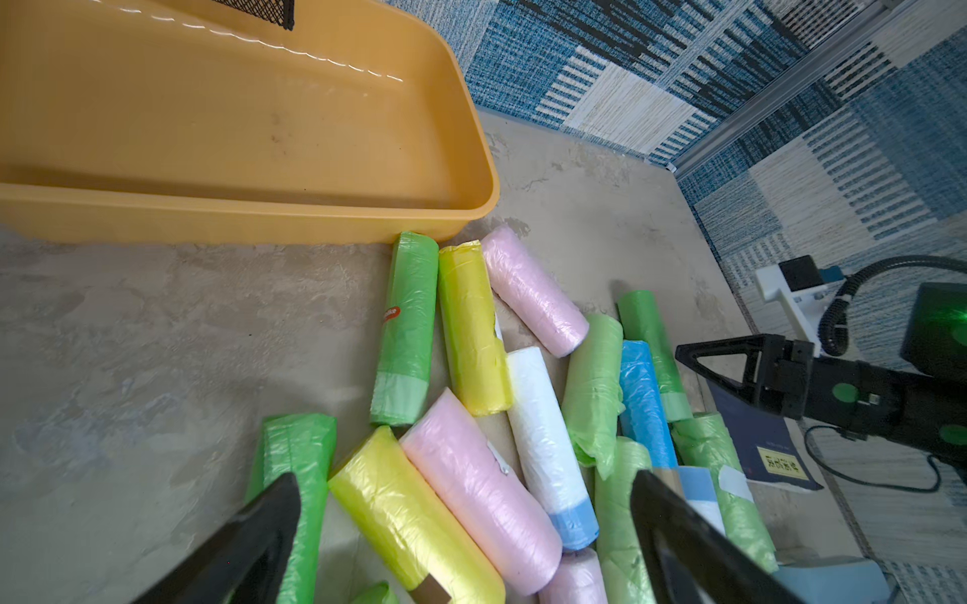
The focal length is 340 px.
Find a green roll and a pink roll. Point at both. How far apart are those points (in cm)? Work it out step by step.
Green roll: pixel (639, 313), depth ≈ 41.6 cm
Pink roll: pixel (465, 470), depth ≈ 22.2 cm
Gap in the image plane ≈ 23.1 cm
Depth gap = 41.6 − 22.2 = 19.4 cm
Total distance = √(gap in the image plane² + depth gap²) = √(23.1² + 19.4²) = 30.2 cm
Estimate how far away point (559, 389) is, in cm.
33.8
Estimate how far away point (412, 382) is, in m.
0.24
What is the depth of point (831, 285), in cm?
31.8
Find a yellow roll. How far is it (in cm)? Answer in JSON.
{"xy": [408, 525], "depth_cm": 19.7}
